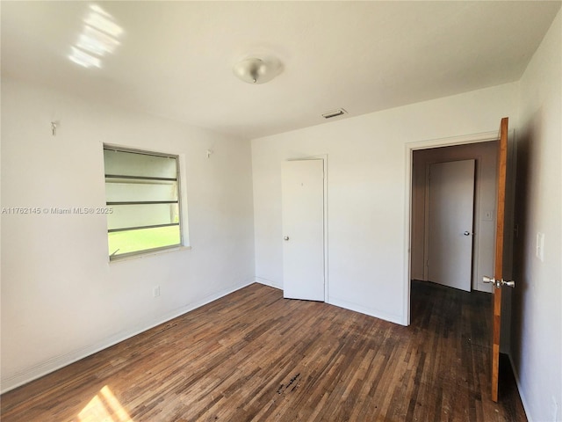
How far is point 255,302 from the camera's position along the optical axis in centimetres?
330

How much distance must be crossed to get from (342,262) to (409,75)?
2.15 meters

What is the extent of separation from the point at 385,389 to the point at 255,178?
317 cm

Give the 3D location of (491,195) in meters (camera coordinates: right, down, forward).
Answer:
(3.05, -0.22, 3.38)

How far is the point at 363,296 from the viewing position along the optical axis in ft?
9.60

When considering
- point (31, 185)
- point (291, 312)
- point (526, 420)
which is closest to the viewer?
point (526, 420)

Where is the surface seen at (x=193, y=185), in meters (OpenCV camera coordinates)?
(-1.17, -0.35, 3.11)

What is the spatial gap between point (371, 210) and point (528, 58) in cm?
170

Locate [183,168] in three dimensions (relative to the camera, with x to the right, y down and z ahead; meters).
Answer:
(-1.27, -0.55, 3.03)

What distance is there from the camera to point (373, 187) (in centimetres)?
276

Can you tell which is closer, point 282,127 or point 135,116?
point 135,116

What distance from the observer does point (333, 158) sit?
10.0 ft

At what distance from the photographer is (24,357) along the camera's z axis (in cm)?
190

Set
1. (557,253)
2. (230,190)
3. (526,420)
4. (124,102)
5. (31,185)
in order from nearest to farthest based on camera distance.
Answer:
(557,253), (526,420), (31,185), (124,102), (230,190)

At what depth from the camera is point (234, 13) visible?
1.22 m

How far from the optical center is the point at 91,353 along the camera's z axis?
225cm

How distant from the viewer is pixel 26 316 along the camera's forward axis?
6.26 ft

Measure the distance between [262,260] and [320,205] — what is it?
1.52 meters

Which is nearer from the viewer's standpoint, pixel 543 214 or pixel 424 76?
pixel 543 214

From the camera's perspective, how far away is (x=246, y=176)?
12.7ft

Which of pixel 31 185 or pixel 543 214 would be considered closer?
pixel 543 214

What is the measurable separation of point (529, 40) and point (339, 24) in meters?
1.23

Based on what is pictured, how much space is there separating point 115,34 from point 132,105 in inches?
47.3
